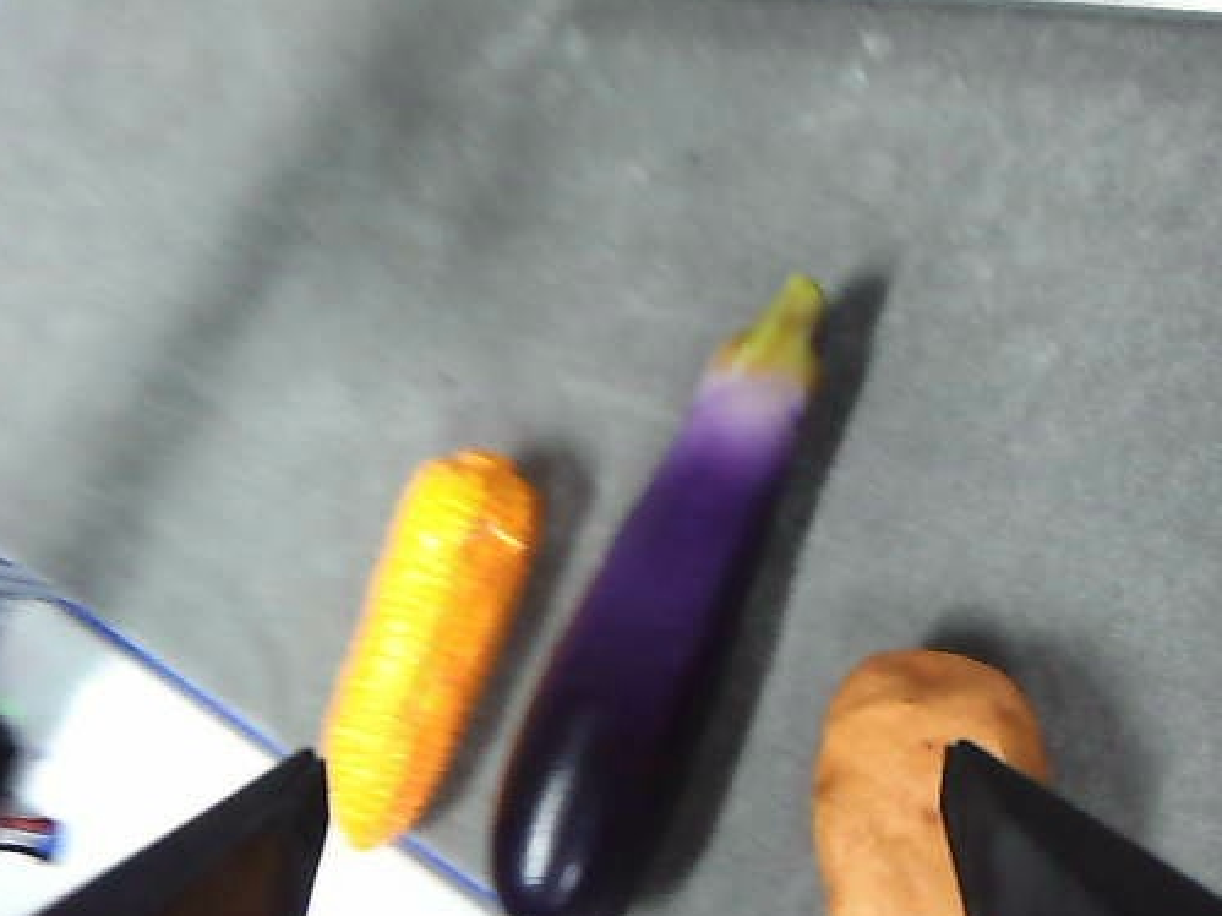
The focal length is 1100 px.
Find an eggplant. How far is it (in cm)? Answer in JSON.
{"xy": [596, 775], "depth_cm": 30.3}
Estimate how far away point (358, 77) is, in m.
0.483
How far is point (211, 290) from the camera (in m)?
0.507
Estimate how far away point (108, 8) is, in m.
0.605
